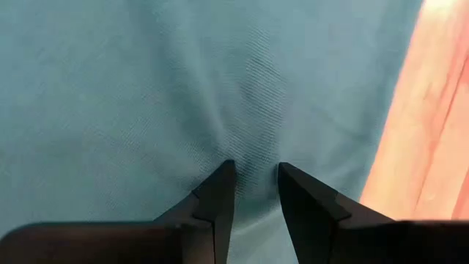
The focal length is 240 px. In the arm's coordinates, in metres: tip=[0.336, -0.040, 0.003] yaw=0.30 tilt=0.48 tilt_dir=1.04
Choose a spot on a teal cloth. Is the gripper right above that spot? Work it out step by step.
Teal cloth: pixel (157, 87)
Spot straight below the gripper: (256, 175)
Gap right in the picture ≈ -0.044 m
Gap up in the picture ≈ 0.040 m
Picture right, in the arm's axes = (cos(yaw), sin(yaw)) = (cos(0.30), sin(0.30)) = (0.955, 0.296)
Picture up, in the arm's axes = (-sin(yaw), cos(yaw)) = (-0.296, 0.955)
Move = gap right × picture right + gap up × picture up = -0.044 × (0.955, 0.296) + 0.040 × (-0.296, 0.955) = (-0.054, 0.025) m
Target = tip + move = (0.336, -0.040) + (-0.054, 0.025) = (0.282, -0.015) m
Length of the move = √((-0.054)² + 0.025²) = 0.060 m
Lined up (within 0.02 m)? 0.060 ≥ 0.02, so no
